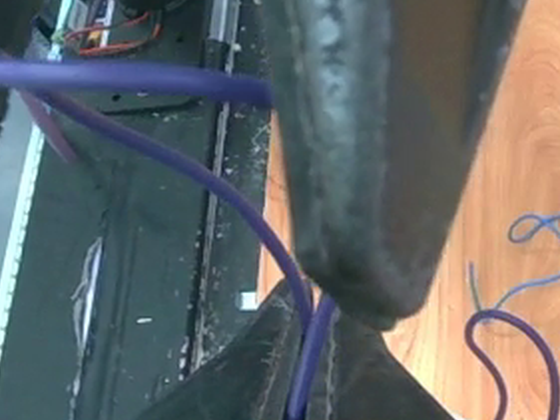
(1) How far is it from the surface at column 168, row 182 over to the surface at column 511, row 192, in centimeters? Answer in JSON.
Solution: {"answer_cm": 21}
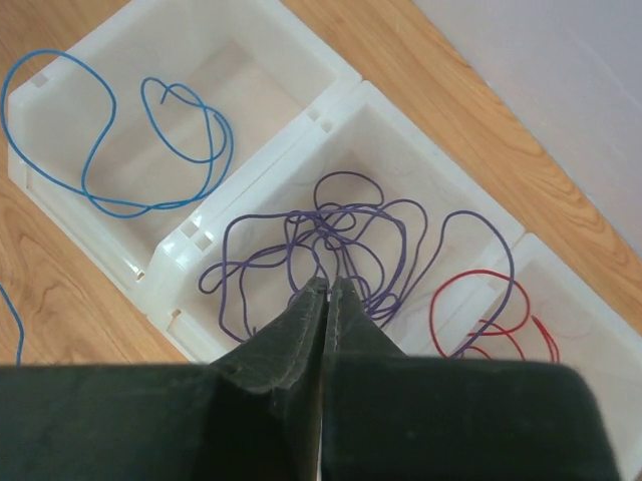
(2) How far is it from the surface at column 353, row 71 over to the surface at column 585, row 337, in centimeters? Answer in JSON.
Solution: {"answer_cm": 20}
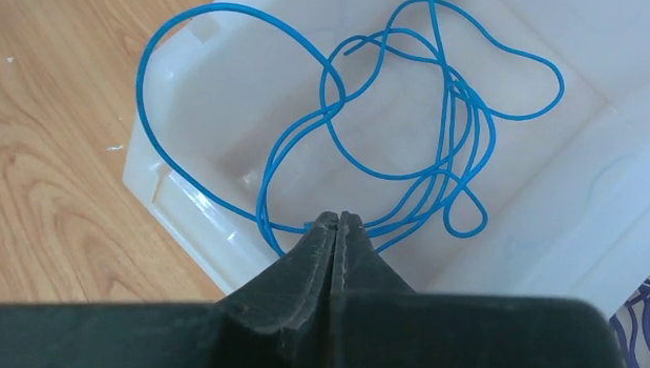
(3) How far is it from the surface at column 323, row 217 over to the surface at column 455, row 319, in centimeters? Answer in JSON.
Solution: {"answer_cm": 11}
